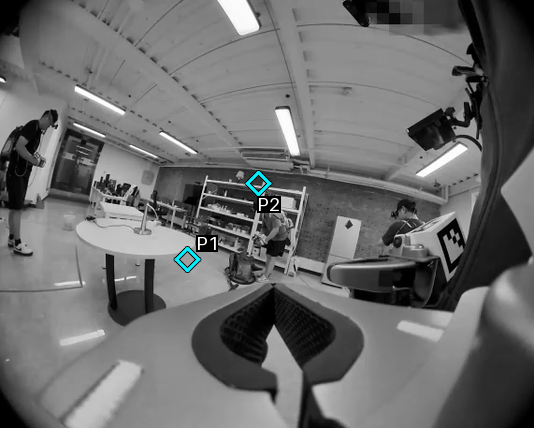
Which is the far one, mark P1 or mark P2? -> Mark P2
